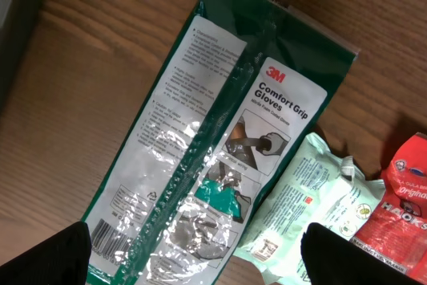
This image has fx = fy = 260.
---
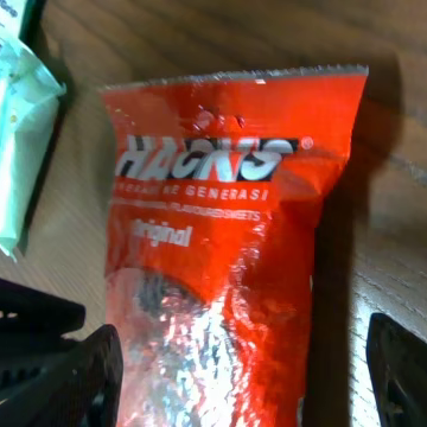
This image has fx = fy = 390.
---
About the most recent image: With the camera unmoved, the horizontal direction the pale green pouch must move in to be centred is right.
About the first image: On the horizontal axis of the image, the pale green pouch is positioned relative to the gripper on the right.
